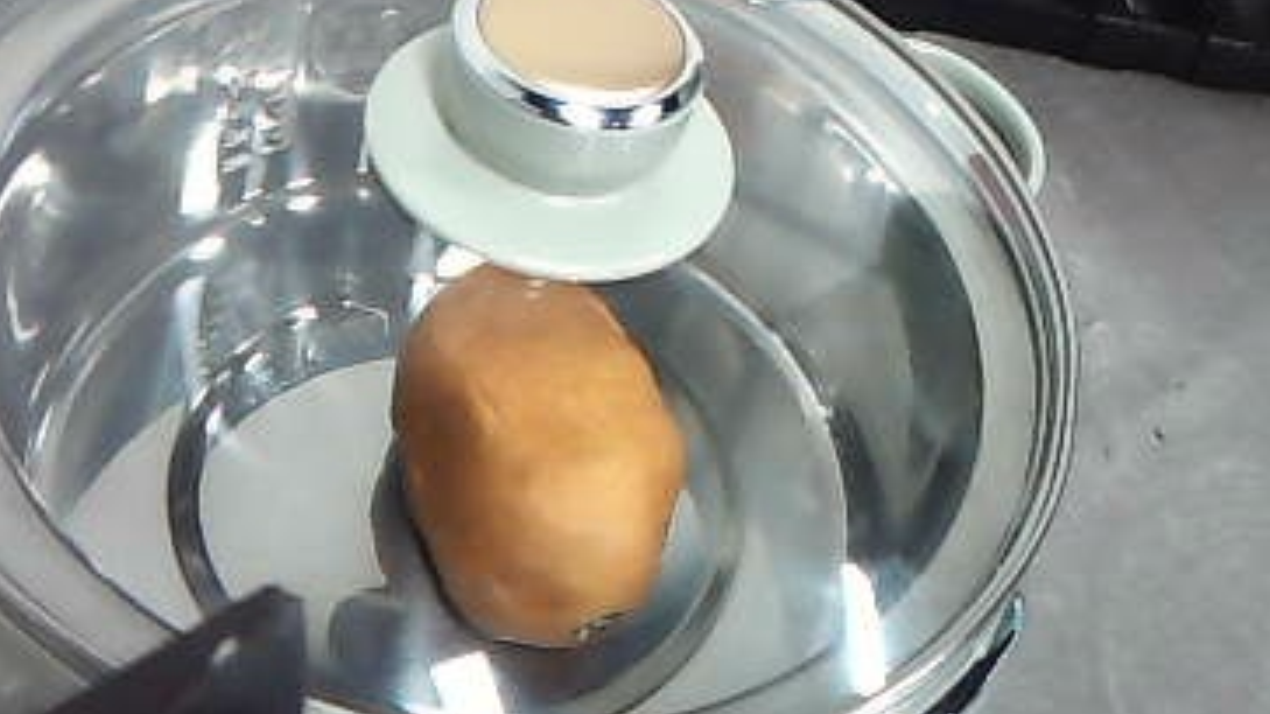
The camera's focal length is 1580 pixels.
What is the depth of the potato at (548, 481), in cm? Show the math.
True size ≈ 8.3 cm
Endpoints: (457, 282), (612, 619)
Size in the image = √((612 - 457)² + (619 - 282)²) = 371 px
Depth = focal length × true size / size in the image = 1580 × 8.3 / 371 = 35.3 cm
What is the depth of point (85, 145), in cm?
34.3
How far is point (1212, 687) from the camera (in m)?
0.481
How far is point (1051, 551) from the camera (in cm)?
49.7
